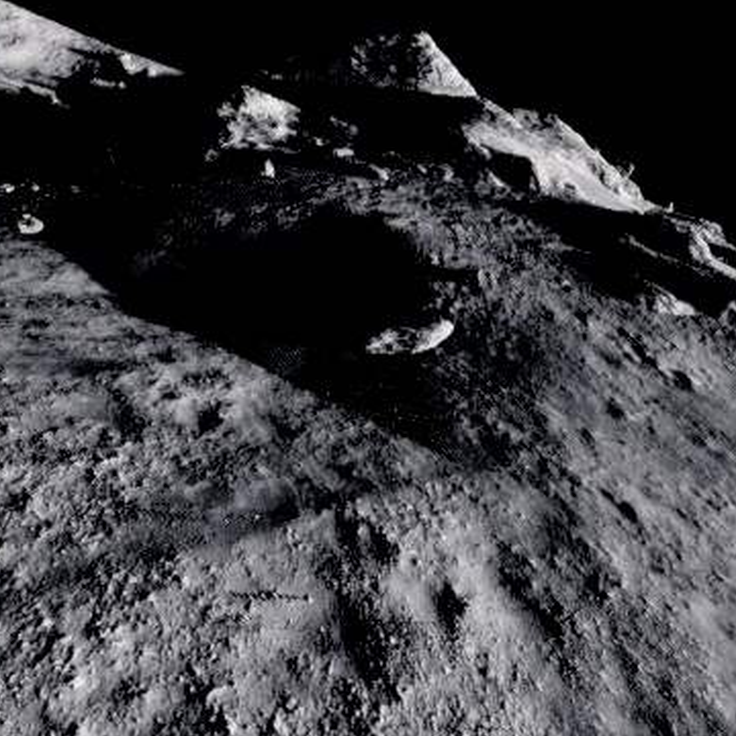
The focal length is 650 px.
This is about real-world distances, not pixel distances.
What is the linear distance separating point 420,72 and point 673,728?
49.3 metres

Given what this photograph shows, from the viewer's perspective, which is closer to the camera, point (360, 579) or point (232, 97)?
point (360, 579)

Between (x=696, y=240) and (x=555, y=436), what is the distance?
22.1 meters

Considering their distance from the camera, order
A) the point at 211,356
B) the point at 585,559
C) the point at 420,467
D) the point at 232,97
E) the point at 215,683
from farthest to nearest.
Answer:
the point at 232,97 → the point at 211,356 → the point at 420,467 → the point at 585,559 → the point at 215,683

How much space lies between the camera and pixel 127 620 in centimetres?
468

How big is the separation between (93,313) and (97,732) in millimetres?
9750

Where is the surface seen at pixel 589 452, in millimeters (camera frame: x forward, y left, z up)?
(10774, -3577, -1413)

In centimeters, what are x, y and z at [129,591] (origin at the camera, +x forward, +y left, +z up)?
(492, 187, -176)

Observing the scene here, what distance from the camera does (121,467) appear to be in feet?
22.1

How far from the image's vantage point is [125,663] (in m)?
4.35

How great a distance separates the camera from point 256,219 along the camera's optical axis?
20.9 metres

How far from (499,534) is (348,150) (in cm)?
2702

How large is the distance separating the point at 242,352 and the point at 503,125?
33.3 meters

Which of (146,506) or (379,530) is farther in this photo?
(379,530)

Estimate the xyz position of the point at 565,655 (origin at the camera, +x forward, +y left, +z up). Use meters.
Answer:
(6.09, -1.84, -2.72)

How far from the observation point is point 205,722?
4184mm

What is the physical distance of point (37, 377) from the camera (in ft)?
26.5

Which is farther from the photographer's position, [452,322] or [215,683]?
[452,322]

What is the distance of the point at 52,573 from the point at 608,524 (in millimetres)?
6708

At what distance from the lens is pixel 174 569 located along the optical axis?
5.30 meters

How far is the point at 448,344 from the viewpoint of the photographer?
14.5m

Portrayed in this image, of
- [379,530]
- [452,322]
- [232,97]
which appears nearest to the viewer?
[379,530]

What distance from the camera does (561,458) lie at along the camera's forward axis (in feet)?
33.4
